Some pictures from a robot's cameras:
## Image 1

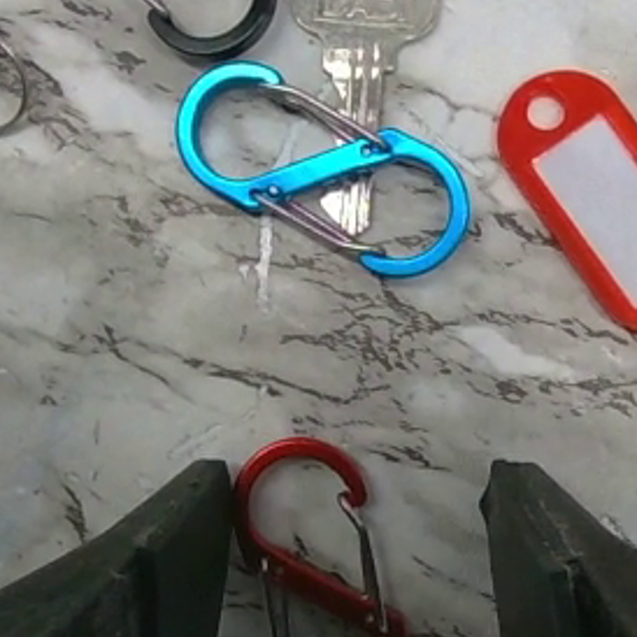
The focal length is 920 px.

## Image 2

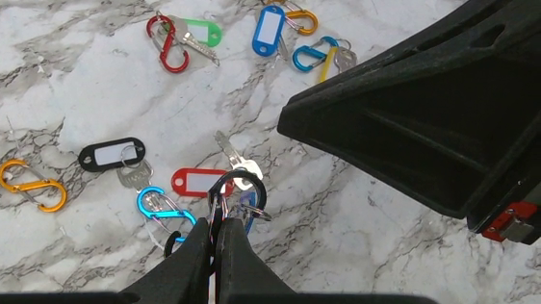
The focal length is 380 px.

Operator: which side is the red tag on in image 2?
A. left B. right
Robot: A
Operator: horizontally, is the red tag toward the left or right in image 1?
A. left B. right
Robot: B
